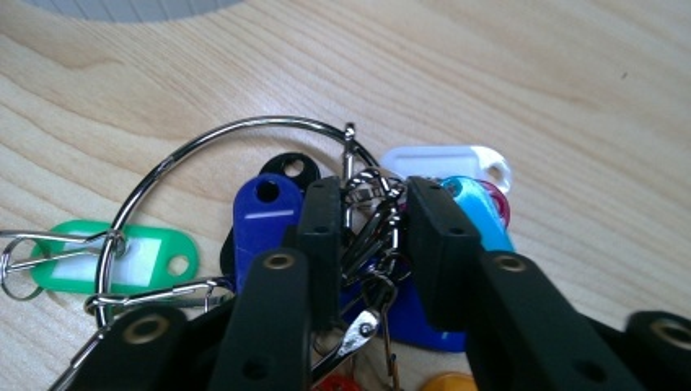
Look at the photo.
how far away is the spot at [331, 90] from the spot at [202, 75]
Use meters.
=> 0.049 meters
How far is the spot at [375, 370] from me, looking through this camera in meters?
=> 0.105 meters
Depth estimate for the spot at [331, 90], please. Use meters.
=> 0.135 meters
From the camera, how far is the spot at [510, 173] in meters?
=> 0.129 meters
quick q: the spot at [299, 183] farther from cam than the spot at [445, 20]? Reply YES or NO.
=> NO
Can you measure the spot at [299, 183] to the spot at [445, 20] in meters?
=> 0.103 meters
